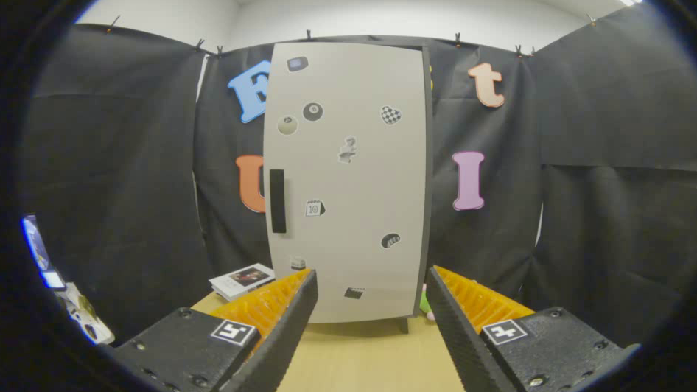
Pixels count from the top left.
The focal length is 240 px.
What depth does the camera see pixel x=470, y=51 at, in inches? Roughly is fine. Roughly 36 inches
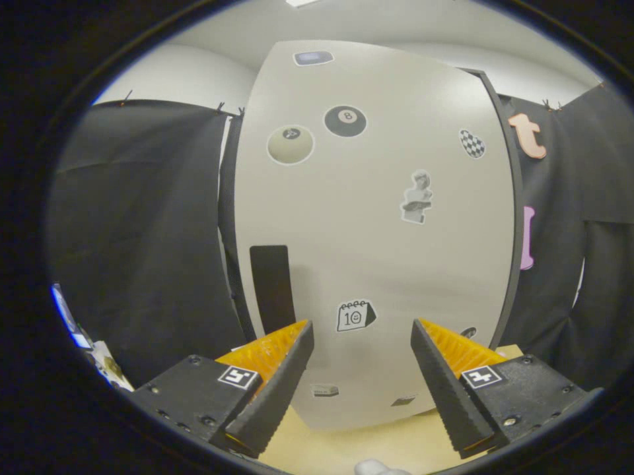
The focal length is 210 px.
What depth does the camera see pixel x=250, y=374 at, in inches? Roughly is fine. Roughly 3 inches
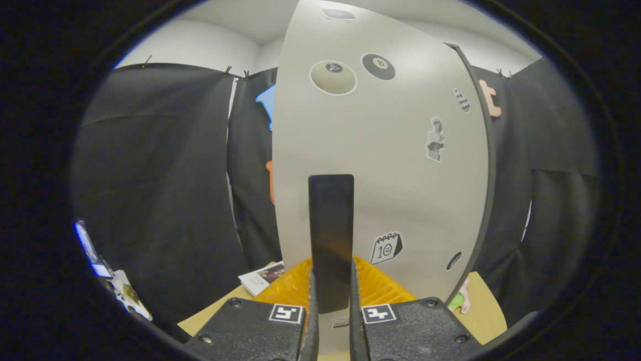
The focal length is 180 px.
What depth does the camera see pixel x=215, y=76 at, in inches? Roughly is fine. Roughly 31 inches
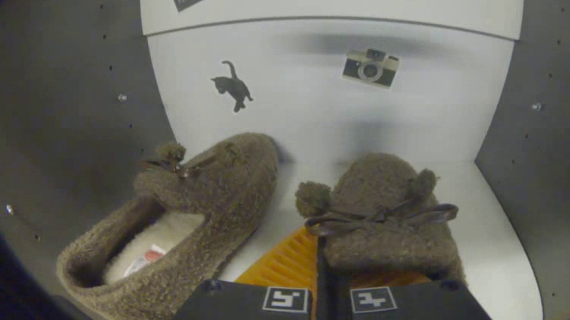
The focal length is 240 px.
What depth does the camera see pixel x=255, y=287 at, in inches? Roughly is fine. Roughly 3 inches
